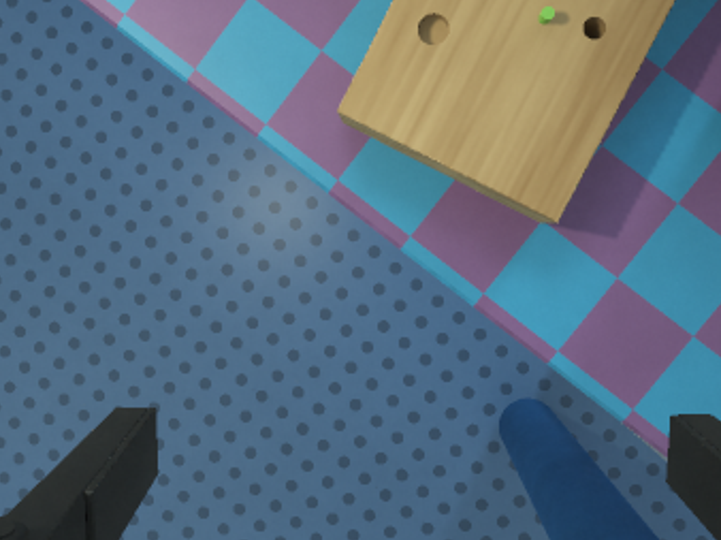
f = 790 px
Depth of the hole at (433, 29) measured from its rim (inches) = 0.3
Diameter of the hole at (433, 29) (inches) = 0.5
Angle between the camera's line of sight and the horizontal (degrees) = 86
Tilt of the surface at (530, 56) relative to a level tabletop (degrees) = 0
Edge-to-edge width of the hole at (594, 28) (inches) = 0.4
